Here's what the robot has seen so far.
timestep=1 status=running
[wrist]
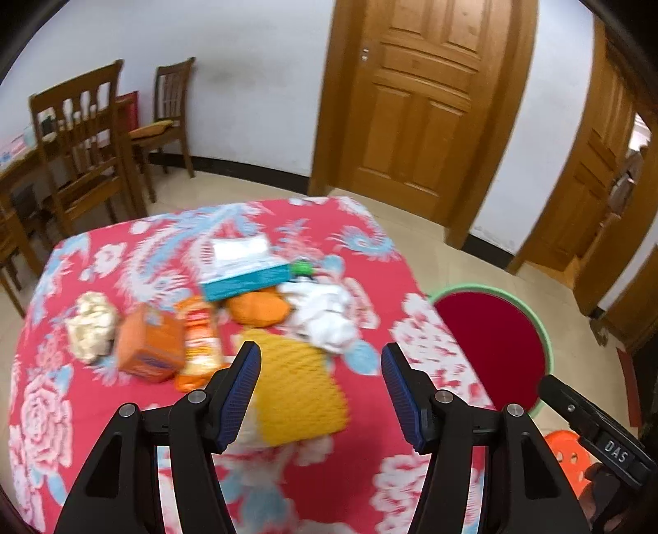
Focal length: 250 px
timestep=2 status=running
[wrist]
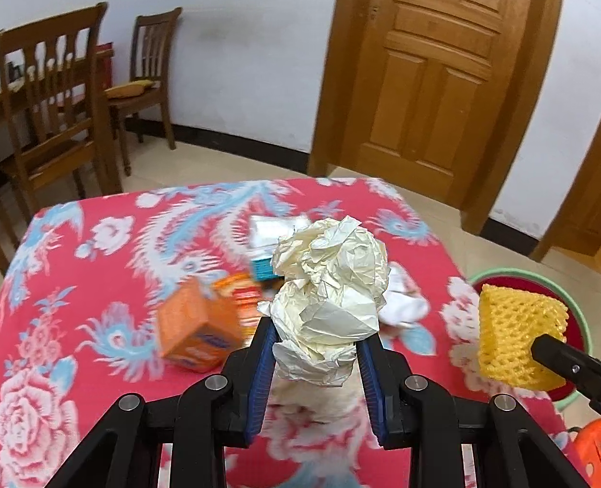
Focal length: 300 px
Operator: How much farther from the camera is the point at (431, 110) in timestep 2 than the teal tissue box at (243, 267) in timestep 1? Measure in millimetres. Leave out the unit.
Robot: 1080
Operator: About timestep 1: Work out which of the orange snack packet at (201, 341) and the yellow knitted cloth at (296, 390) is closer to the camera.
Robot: yellow knitted cloth
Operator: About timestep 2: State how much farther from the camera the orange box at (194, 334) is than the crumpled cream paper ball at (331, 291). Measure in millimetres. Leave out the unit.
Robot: 74
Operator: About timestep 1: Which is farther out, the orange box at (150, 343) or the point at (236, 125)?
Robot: point at (236, 125)
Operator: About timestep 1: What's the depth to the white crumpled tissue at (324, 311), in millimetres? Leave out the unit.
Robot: 221
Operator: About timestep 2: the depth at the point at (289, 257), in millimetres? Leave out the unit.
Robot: 120
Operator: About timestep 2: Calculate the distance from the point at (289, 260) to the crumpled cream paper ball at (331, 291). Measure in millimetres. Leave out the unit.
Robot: 24
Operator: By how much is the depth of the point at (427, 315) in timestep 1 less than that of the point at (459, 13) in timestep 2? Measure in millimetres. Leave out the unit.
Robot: 679
